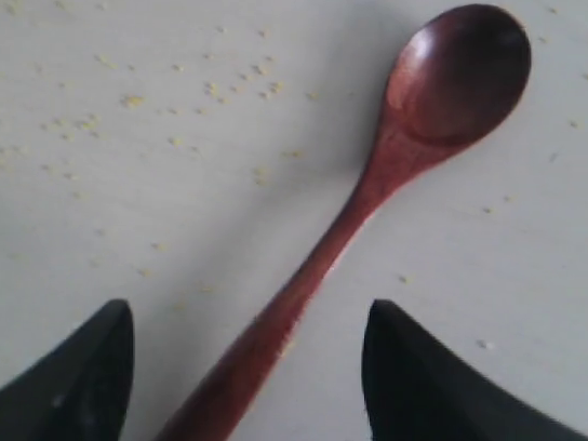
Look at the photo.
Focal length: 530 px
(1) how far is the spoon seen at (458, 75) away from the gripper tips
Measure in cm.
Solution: 11.2 cm
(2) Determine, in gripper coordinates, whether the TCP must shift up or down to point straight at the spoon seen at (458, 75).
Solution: up
